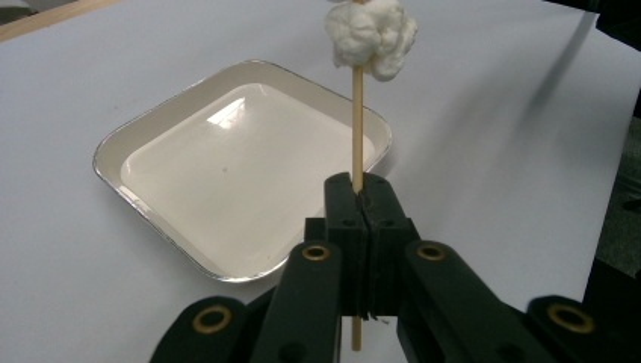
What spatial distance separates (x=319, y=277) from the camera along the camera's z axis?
0.06 m

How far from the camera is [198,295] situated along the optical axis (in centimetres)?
16.6

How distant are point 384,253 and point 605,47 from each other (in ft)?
1.29

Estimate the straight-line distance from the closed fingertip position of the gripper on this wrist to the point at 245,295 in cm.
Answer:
8.7

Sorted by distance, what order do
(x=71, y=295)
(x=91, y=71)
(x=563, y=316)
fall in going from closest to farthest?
(x=563, y=316) → (x=71, y=295) → (x=91, y=71)

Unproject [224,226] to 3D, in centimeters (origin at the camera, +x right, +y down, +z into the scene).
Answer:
(-5.6, 2.6, 19.0)

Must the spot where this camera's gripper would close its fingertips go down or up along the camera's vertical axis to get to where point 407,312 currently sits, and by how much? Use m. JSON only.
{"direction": "down", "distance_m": 0.021}

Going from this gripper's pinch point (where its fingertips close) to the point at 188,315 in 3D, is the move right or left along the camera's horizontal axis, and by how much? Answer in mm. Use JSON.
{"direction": "left", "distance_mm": 33}

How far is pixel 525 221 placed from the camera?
0.646ft

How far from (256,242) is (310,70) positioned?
0.18 metres

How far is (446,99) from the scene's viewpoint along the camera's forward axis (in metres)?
0.27

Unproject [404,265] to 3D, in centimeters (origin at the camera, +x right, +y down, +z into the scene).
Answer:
(1.8, 1.8, 7.0)

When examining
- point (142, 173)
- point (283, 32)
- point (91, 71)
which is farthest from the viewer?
point (283, 32)

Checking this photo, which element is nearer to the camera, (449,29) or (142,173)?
(142,173)

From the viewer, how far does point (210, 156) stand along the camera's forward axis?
223mm

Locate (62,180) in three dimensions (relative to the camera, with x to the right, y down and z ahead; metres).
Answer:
(-0.168, -0.001, 0.212)

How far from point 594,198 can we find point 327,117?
0.19 meters

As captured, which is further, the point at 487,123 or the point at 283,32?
the point at 283,32

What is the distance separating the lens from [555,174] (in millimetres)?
220

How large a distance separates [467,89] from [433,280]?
0.26 m

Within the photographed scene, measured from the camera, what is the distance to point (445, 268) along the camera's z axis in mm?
65

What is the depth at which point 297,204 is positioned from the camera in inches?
7.89

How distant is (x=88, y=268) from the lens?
17.4cm

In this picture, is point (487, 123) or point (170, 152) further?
point (487, 123)

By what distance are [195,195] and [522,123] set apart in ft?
0.80

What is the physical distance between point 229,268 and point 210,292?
1.5 centimetres

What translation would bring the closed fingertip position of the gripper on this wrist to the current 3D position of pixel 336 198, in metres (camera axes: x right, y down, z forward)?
(-0.005, -0.003, -0.020)
